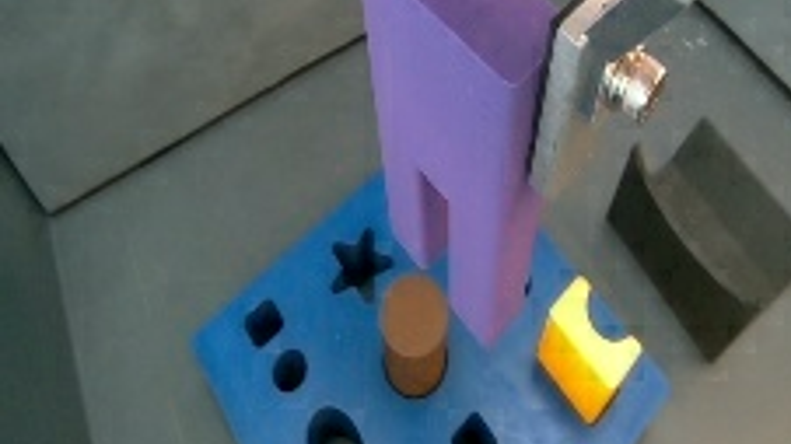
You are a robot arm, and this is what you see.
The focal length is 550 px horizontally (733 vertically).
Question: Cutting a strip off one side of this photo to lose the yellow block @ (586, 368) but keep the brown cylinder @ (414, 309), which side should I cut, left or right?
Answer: right

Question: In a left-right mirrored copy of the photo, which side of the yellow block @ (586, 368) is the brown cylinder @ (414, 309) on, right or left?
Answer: right

